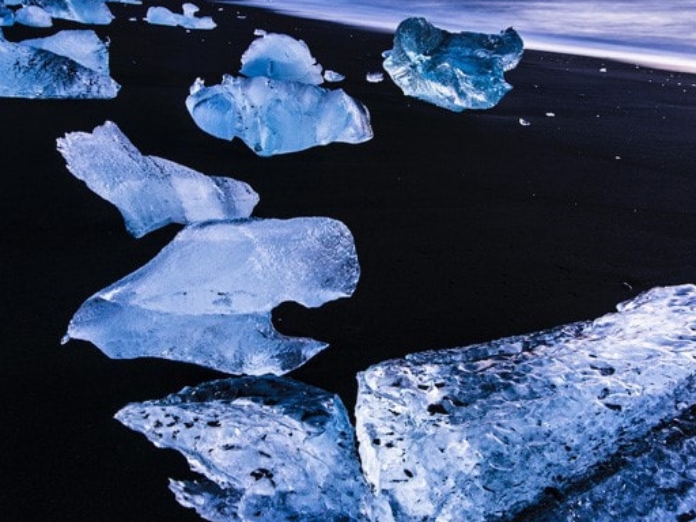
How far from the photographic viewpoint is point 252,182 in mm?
2408

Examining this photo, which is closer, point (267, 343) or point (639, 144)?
point (267, 343)

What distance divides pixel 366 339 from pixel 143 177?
1.05 metres

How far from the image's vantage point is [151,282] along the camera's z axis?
143 cm

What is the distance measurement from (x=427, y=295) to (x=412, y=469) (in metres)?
0.70

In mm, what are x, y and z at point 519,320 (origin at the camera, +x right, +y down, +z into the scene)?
(463, 158, 1537)

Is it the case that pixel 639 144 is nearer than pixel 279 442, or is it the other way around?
pixel 279 442

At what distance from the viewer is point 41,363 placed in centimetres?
130

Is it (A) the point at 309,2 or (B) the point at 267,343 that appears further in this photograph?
(A) the point at 309,2

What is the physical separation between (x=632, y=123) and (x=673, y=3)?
2350cm

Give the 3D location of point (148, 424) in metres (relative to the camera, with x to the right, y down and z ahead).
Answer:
(-0.38, 0.31, 1.12)

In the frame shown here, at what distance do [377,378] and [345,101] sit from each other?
197 cm

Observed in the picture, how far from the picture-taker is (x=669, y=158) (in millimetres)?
2888

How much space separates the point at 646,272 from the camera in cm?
177

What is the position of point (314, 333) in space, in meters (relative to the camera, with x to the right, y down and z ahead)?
(-0.08, 0.18, 1.46)

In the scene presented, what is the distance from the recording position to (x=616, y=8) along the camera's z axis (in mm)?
19088

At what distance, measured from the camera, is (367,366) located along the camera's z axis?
1345 millimetres

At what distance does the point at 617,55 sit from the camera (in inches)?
323

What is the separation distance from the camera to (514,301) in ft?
5.31

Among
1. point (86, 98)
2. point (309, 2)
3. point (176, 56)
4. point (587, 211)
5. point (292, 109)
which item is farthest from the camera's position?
point (309, 2)

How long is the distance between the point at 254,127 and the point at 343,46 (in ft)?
15.6

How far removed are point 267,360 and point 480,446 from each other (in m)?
0.53

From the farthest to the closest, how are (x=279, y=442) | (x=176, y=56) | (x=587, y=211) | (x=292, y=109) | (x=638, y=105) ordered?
1. (x=176, y=56)
2. (x=638, y=105)
3. (x=292, y=109)
4. (x=587, y=211)
5. (x=279, y=442)
